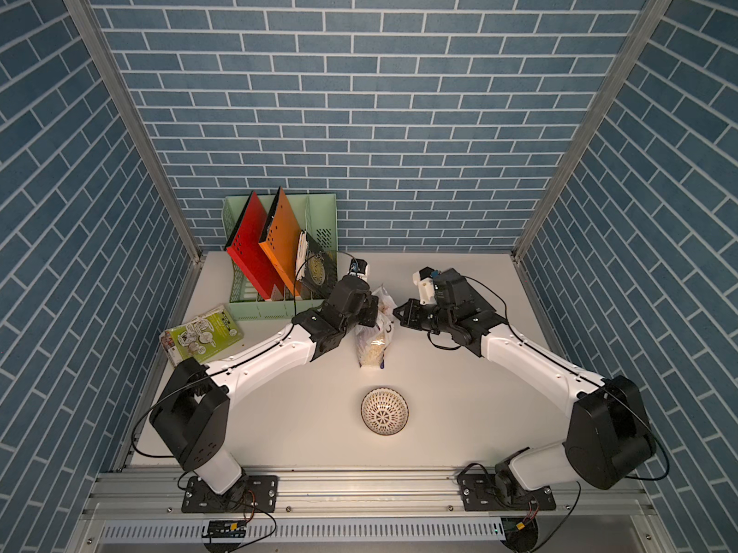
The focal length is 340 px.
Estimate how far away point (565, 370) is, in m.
0.494
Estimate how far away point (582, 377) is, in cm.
47.6
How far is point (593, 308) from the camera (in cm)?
90.2
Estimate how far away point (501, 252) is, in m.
1.269
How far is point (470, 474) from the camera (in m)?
0.772
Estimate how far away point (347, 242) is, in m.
1.243
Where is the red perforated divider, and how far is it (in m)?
(242, 243), 0.865 m
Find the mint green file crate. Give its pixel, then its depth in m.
(315, 214), 1.056 m
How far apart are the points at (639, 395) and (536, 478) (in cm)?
25.2
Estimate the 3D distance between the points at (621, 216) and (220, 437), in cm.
97.7
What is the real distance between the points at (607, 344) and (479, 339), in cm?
50.3
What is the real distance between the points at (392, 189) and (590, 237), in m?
0.561
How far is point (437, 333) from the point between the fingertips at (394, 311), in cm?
14.3
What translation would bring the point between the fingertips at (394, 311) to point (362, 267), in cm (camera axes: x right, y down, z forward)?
-8.8, -10.4, -13.3
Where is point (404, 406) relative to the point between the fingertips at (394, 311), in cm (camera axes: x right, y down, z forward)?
2.0, 23.2, -2.9
